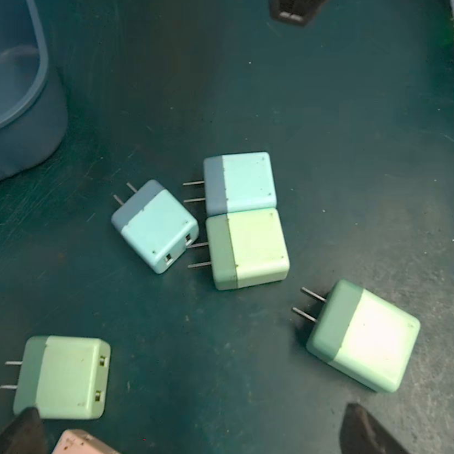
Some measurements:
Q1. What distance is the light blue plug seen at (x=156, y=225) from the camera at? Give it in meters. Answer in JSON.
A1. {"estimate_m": 0.232}

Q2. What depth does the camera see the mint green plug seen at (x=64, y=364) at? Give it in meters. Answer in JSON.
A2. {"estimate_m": 0.205}

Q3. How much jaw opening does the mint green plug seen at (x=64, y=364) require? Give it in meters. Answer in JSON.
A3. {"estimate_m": 0.049}

